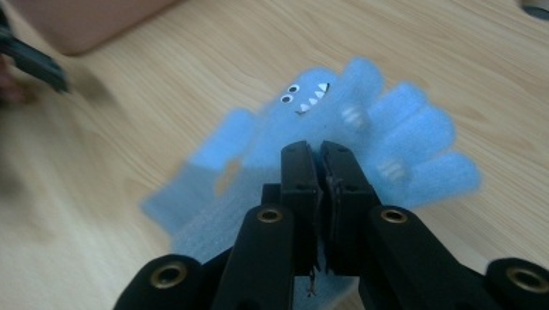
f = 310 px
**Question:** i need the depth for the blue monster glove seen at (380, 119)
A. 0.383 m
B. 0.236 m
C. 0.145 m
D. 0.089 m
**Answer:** C. 0.145 m

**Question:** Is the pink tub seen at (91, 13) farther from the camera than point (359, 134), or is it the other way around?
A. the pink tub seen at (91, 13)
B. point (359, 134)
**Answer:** A. the pink tub seen at (91, 13)

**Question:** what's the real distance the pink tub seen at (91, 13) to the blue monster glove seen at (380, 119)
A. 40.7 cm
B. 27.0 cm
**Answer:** B. 27.0 cm

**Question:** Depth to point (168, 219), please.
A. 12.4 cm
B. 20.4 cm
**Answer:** B. 20.4 cm

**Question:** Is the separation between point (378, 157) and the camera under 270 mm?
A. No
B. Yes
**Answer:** B. Yes

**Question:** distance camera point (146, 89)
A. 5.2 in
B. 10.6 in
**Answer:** B. 10.6 in

